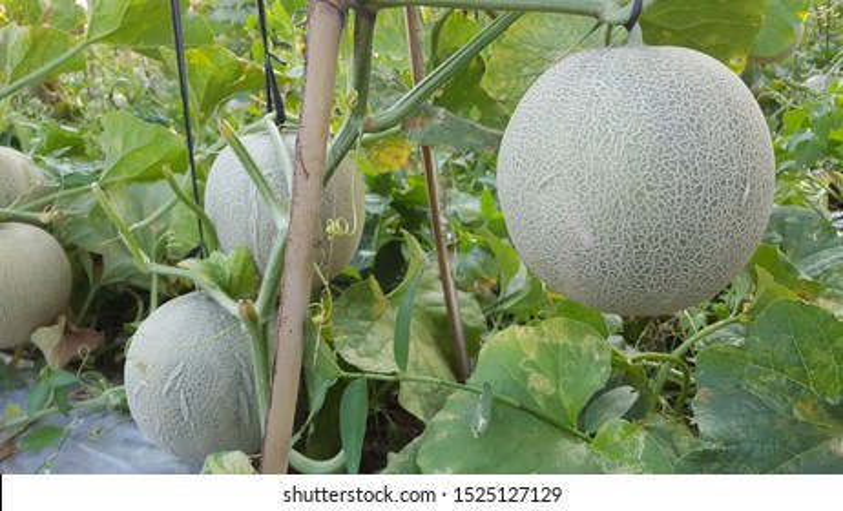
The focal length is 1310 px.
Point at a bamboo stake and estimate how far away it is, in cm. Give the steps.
Location: (435, 208)
Endpoints: (409, 8), (464, 380)
Apparent size = √((464 − 409)² + (380 − 8)²) = 376 px
True size ≈ 28.1 cm
Distance from the camera = focal length × true size ÷ apparent size = 1310 × 28.1 ÷ 376 = 97.9 cm
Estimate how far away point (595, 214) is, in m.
0.72
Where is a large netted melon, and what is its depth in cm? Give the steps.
Location: (637, 177)
Endpoints: (502, 192), (772, 163)
Apparent size = √((772 − 502)² + (192 − 163)²) = 272 px
True size ≈ 15.2 cm
Distance from the camera = focal length × true size ÷ apparent size = 1310 × 15.2 ÷ 272 = 73.2 cm
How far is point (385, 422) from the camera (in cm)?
106.3
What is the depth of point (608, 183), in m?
0.72
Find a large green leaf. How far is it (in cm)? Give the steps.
Location: (544, 389)
Endpoints: (437, 415), (665, 435)
Apparent size = √((665 − 437)² + (435 − 415)²) = 229 px
True size ≈ 14.5 cm
Distance from the camera = focal length × true size ÷ apparent size = 1310 × 14.5 ÷ 229 = 82.9 cm
